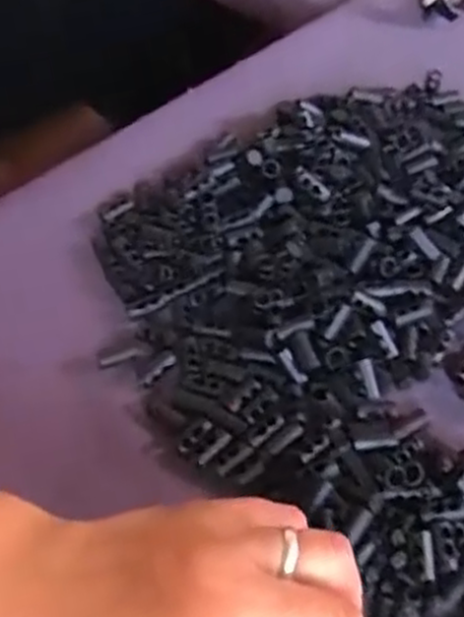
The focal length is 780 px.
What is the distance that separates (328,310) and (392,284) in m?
0.04

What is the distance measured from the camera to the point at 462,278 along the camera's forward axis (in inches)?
14.41

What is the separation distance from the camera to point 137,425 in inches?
13.60

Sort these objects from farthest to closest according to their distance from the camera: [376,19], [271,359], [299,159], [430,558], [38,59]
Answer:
[38,59] → [376,19] → [299,159] → [271,359] → [430,558]

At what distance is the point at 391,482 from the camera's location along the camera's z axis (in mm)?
306

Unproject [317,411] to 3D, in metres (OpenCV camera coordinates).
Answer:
(0.038, 0.045, 0.340)

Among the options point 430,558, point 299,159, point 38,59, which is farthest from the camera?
point 38,59

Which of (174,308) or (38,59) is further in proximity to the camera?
(38,59)

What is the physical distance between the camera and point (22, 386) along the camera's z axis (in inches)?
14.42

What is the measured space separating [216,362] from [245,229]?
7.2 cm

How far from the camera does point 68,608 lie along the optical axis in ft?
0.79

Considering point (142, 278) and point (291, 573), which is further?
point (142, 278)

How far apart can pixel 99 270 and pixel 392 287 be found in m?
0.14

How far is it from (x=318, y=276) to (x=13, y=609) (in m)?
0.19

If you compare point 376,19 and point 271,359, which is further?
point 376,19

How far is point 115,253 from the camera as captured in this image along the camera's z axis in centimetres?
39.5

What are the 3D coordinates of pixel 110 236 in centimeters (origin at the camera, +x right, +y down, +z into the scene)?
(-6.1, -3.7, 40.1)

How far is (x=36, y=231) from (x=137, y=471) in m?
0.14

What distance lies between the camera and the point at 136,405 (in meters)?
0.35

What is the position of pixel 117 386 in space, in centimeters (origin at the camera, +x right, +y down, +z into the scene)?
(-5.1, 3.5, 35.8)

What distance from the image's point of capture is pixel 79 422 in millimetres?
353

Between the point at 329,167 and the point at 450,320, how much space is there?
0.335ft

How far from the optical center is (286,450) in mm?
330
